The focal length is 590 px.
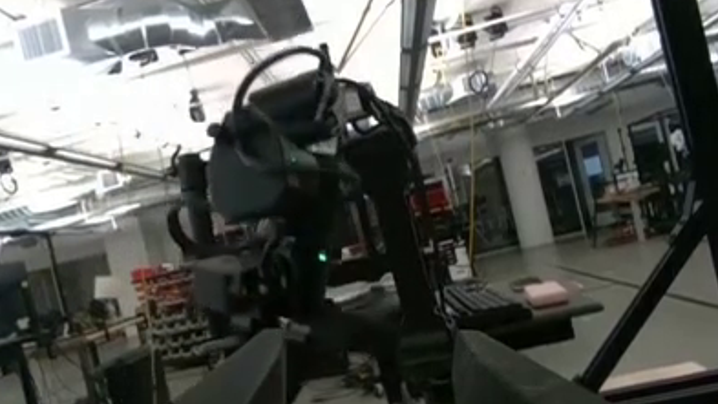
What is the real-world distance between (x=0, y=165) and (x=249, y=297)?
4693 millimetres

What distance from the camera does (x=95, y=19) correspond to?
10.498ft

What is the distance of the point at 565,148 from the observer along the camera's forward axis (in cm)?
461.5

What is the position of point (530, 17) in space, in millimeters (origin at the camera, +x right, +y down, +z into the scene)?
(1242, -1340, 4544)

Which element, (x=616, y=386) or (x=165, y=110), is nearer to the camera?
(x=616, y=386)

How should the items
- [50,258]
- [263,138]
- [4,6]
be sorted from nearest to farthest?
[263,138] < [4,6] < [50,258]

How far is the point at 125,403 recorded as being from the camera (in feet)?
11.07

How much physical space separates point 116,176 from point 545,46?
3398mm

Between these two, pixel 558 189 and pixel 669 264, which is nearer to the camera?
pixel 669 264

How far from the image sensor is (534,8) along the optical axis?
4519 mm

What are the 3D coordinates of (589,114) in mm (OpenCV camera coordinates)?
(1716, -648, 4637)

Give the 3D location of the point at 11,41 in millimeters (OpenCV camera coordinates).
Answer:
(-1987, -919, 3311)

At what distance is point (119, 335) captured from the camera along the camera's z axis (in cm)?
378.9

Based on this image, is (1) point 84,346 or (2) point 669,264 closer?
(2) point 669,264

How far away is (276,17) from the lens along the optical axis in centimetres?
347.5

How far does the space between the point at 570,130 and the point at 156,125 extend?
123.80 inches

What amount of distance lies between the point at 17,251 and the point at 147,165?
1.18m

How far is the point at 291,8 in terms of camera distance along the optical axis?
134.52 inches

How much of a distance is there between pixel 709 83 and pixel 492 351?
2.221 ft

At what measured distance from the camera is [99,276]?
4.38 meters

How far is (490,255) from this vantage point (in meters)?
4.59

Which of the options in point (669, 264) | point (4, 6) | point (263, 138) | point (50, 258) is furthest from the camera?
point (50, 258)

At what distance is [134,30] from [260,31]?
0.71m
